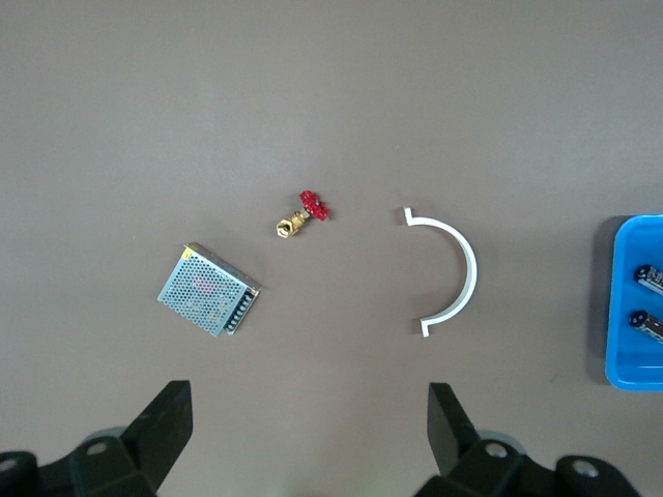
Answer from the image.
The forward offset of the red-handled brass valve from the gripper's fingertips along the approach axis is 42.1 cm.
In the gripper's frame, the red-handled brass valve sits relative to its pointing line, up or down, at 9.1 cm up.
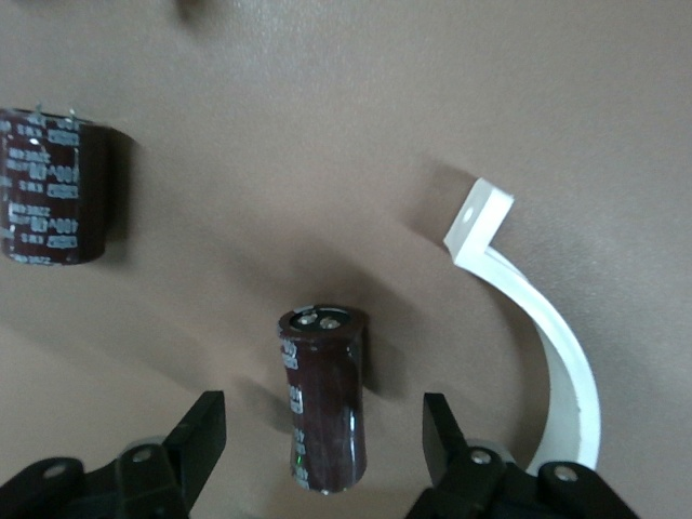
In the gripper's frame, the dark brown electrolytic capacitor near column 320, row 335 sits relative to its pointing line, up or down, at 4.2 cm up.
